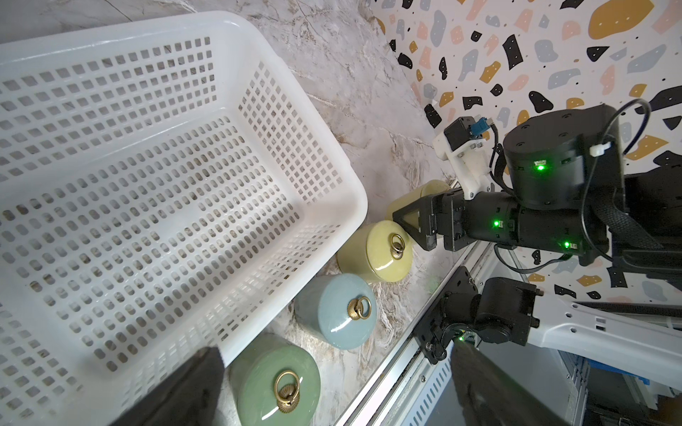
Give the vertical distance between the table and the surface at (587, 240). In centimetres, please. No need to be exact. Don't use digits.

twenty-six centimetres

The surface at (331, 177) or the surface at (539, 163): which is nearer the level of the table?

the surface at (331, 177)

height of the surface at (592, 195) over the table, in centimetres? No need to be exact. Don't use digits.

twenty-seven centimetres

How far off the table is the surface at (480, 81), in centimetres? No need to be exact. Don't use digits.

ten centimetres

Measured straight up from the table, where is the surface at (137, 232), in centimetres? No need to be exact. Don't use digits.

zero centimetres

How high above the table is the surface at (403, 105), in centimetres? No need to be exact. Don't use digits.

zero centimetres

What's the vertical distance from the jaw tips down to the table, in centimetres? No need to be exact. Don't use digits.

twenty-four centimetres

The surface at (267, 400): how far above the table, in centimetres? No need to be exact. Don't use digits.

nine centimetres

